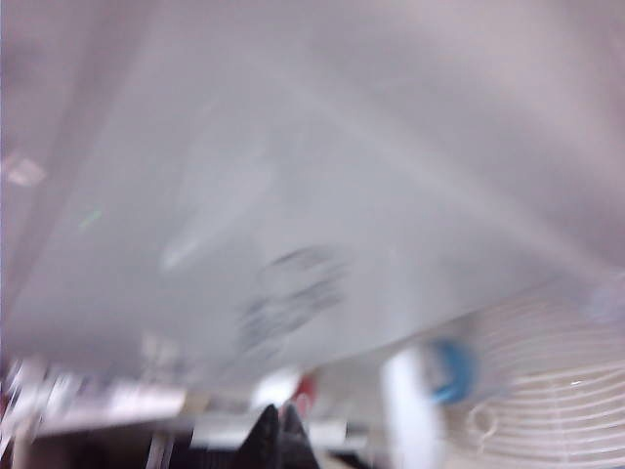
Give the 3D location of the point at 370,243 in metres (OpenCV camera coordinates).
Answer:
(0.011, 0.002, 0.093)

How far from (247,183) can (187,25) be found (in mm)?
30

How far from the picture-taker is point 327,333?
142 millimetres

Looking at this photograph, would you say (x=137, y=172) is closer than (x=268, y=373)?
Yes

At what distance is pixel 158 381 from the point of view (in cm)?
22.2

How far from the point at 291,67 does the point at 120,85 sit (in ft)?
0.077

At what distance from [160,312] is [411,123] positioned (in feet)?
0.330

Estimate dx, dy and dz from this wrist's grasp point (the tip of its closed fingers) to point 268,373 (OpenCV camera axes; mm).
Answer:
(-13, 25, 100)

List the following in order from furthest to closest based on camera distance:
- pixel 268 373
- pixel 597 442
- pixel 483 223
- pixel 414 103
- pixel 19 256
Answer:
pixel 597 442, pixel 268 373, pixel 19 256, pixel 483 223, pixel 414 103

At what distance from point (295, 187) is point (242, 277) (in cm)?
4.0

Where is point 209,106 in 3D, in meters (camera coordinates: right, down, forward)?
(-0.015, -0.018, 0.063)

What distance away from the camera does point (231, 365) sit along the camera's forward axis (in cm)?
18.5

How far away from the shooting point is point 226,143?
6.9cm

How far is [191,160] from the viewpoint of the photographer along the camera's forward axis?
7.3 centimetres

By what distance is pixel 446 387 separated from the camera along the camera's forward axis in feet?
0.543

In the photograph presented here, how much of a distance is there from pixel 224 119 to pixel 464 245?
56 mm

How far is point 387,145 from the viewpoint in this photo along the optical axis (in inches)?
2.69

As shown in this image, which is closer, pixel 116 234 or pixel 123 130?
pixel 123 130

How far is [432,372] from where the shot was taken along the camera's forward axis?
162 millimetres

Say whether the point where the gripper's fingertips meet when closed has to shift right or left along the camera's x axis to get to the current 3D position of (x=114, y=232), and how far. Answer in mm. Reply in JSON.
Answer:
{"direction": "left", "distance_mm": 34}

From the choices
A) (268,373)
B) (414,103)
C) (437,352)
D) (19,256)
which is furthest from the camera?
(268,373)

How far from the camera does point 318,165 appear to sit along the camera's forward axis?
0.238ft

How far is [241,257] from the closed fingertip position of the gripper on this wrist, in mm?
33

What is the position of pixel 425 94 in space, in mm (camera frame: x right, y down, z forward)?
(15, -19, 61)

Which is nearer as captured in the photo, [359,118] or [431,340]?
[359,118]

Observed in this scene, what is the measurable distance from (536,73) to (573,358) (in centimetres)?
28.5

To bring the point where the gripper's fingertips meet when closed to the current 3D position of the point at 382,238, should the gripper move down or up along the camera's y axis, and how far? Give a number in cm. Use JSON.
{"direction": "up", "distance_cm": 3.6}
